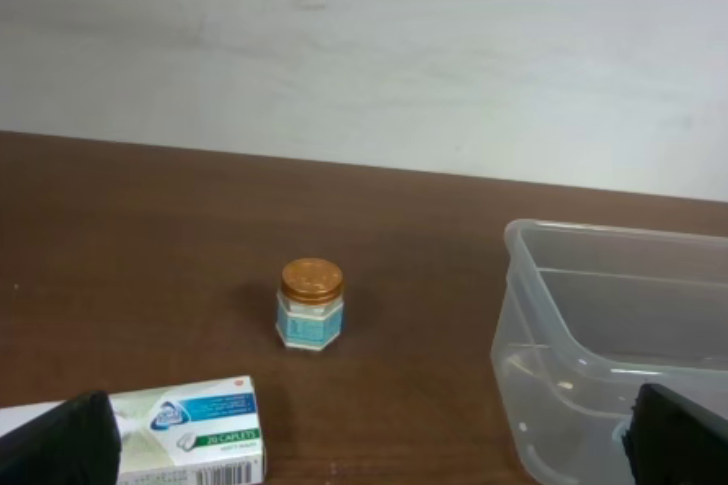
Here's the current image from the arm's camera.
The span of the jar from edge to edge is 3.9 cm.
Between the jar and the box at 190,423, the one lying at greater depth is the jar.
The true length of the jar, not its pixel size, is 5.9 cm.
